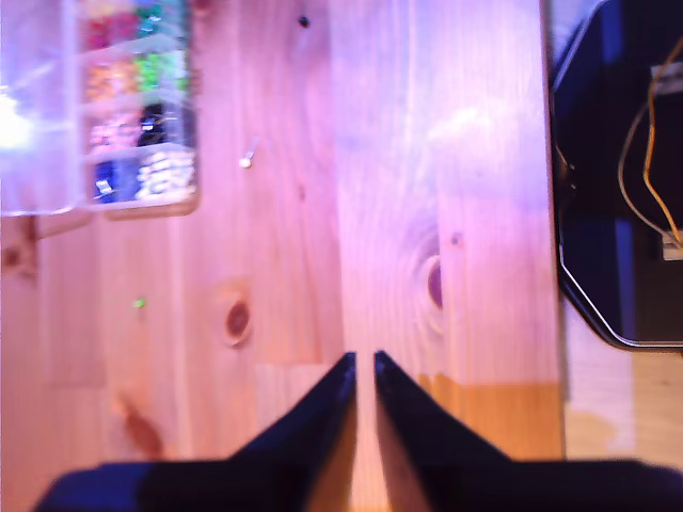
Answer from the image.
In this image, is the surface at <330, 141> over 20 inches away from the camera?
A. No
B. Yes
A.
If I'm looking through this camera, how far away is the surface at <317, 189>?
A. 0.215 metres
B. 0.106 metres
A.
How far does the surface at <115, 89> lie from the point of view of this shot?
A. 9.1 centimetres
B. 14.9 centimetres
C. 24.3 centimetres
C.
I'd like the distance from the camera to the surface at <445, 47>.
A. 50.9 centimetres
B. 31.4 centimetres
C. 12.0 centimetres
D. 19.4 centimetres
D.
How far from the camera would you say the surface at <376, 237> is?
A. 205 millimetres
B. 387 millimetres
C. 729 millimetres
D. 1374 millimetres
A.
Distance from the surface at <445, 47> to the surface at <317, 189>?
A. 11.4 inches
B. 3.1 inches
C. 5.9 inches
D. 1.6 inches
B.
